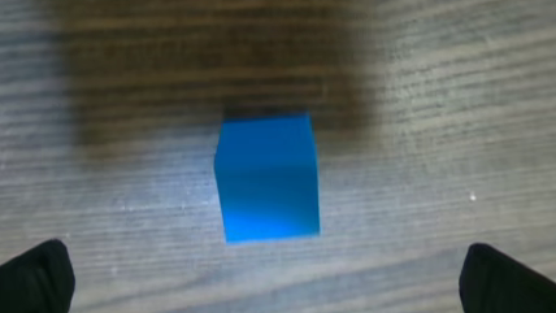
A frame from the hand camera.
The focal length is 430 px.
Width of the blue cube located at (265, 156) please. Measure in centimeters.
2.5 centimeters
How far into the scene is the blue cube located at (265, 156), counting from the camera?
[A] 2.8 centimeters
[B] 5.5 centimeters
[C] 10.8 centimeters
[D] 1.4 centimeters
[C]
